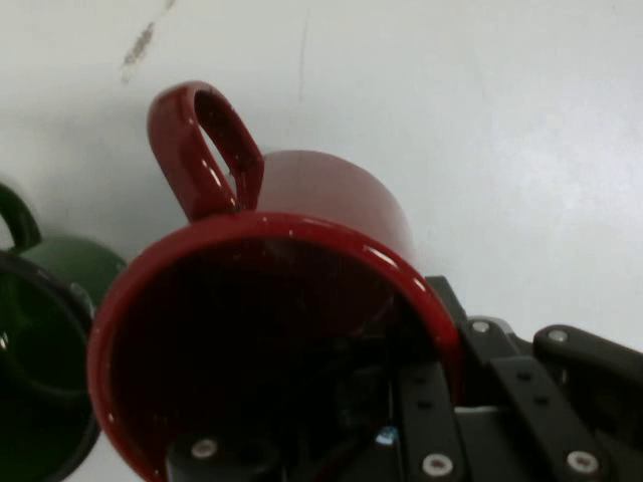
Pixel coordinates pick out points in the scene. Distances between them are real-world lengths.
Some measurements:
How distant is the point at (317, 87) from the point at (72, 48)?
4.1 inches
The point at (92, 362) and the point at (317, 87): which one is nearer to the camera?
The point at (92, 362)
the depth at the point at (31, 332)?
10.7 inches
What's the distance to the point at (392, 85) from the camera position?
10.3 inches
From the camera, how far is the point at (527, 196)?
10.7 inches
For this image, determine the depth of the point at (531, 320).
11.1 inches
Next, the distance between the point at (31, 332) and the point at (92, 362).
5.7 inches
Could you check if the point at (72, 48) is closer to the camera than 20 inches? Reply YES or NO.
YES
